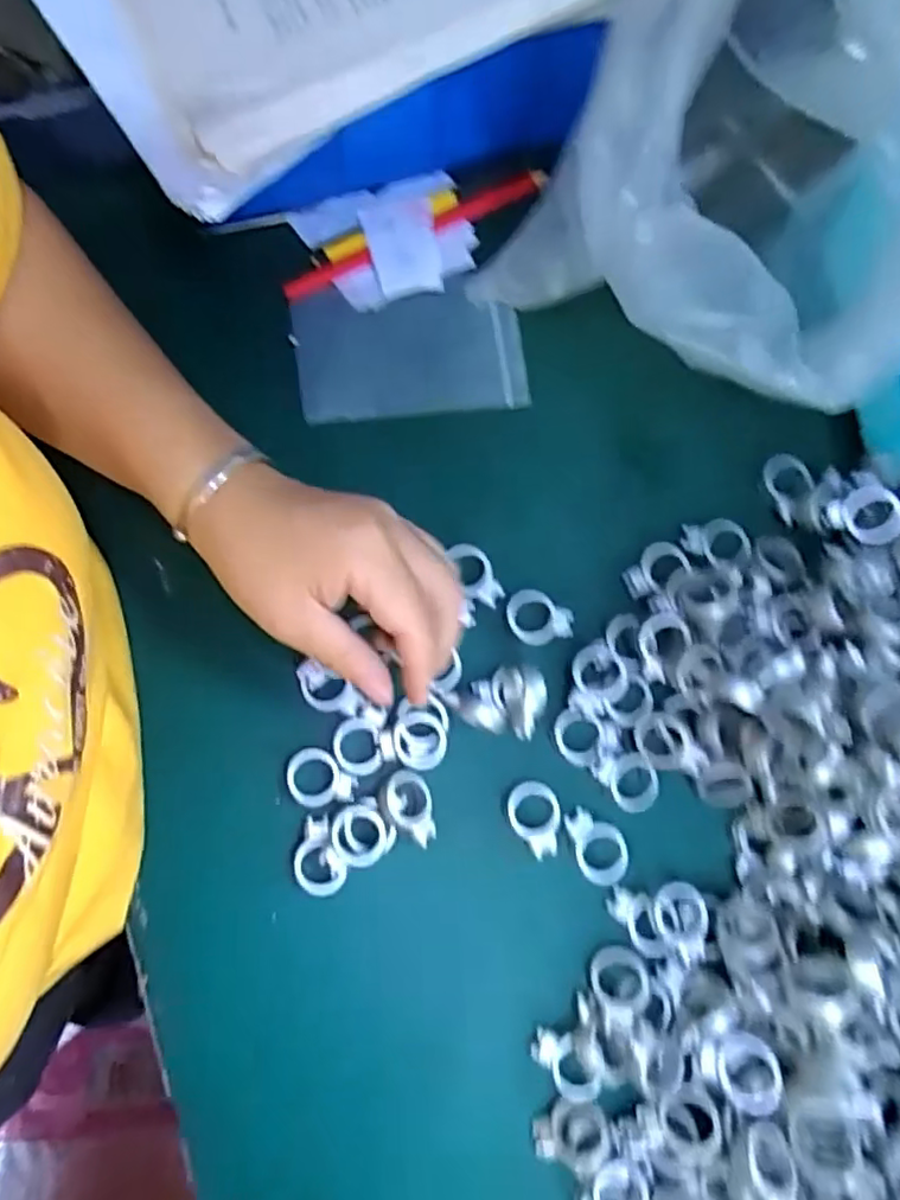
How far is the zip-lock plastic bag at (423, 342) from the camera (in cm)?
39.7
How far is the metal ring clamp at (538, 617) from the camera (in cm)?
36.5
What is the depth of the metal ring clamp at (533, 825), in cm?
34.8
